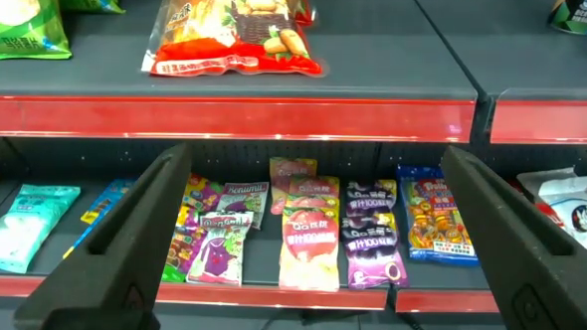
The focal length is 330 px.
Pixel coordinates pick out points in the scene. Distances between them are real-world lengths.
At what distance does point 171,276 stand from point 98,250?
566mm

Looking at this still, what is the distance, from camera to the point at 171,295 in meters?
0.603

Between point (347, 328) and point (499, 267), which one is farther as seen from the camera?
point (347, 328)

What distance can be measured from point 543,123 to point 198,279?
21.89 inches

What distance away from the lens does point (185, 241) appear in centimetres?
64.0

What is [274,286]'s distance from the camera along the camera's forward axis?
0.589 m

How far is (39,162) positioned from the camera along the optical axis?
814 millimetres

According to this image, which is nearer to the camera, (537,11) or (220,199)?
(537,11)

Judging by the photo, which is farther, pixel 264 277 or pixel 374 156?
pixel 374 156

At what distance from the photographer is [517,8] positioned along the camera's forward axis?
0.466 m

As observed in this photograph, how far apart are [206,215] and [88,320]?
0.635m

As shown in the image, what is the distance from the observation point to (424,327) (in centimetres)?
90.3

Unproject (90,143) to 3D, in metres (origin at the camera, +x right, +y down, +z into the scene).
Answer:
(-0.489, -0.051, 0.778)

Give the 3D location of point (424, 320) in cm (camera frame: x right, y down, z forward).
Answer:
(37.0, 44.1, 90.8)

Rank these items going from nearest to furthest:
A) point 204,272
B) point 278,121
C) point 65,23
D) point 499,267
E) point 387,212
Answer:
point 499,267 < point 278,121 < point 65,23 < point 204,272 < point 387,212

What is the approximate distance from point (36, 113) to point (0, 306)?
832mm

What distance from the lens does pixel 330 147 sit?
0.744 m

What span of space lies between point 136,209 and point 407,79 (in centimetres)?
29.4

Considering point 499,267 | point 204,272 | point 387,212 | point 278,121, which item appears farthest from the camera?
point 387,212

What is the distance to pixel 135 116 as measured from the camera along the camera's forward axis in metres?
0.312

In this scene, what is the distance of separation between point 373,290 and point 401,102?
405 mm

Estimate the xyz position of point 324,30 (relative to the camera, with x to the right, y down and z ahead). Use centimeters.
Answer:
(4.0, -17.2, 41.8)

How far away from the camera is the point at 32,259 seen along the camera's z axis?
0.685 meters
